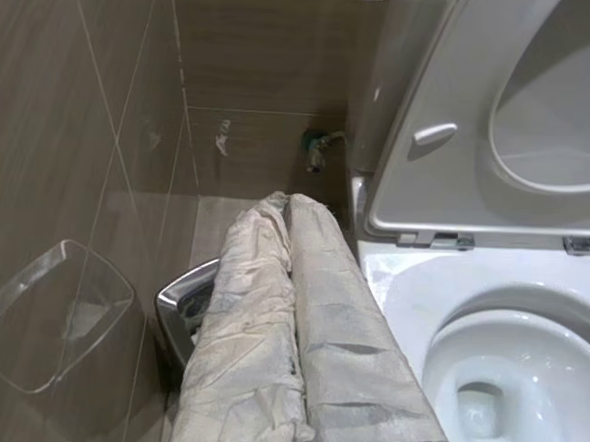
In camera coordinates, the surface at column 546, row 18 has a depth of fifty-six centimetres.
Measured from the camera, the bowl located at column 553, row 272 is seventy-eight centimetres away.
The estimated depth of the surface at column 296, row 89 from the camera is one hundred ten centimetres.
Measured from the camera, the surface at column 27, row 77 is forty centimetres away.
